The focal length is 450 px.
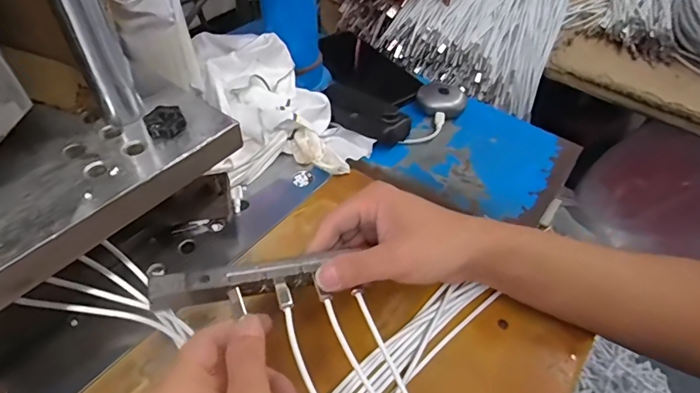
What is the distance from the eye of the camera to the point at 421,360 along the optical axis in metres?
0.32

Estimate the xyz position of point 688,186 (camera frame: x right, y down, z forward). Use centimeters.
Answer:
(56.3, -1.8, 71.9)

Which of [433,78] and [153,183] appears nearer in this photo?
[153,183]

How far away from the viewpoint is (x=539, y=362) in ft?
1.09

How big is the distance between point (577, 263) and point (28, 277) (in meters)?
0.34

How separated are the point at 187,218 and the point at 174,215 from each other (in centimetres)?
1.0

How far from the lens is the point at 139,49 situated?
360mm

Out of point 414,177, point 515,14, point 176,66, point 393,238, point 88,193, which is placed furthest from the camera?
point 515,14

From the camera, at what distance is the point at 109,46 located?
10.96 inches

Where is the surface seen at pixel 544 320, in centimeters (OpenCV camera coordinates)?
(14.9, 9.5, 34.0)

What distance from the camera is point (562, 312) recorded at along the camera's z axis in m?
0.33

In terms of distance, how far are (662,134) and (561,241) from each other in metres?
0.54

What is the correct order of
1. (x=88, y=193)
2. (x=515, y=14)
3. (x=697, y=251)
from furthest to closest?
1. (x=697, y=251)
2. (x=515, y=14)
3. (x=88, y=193)

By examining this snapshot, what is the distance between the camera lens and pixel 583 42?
678mm

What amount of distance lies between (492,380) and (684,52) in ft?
2.06

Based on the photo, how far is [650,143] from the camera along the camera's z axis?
0.73 metres

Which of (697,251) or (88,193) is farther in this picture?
(697,251)

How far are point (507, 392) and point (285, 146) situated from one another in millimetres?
297

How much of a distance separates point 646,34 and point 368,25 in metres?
0.44

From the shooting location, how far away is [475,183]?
1.448 ft

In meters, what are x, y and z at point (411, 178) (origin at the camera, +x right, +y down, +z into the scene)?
(0.063, -0.019, 0.451)

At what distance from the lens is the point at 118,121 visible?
30.7 cm

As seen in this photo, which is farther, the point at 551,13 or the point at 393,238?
the point at 551,13
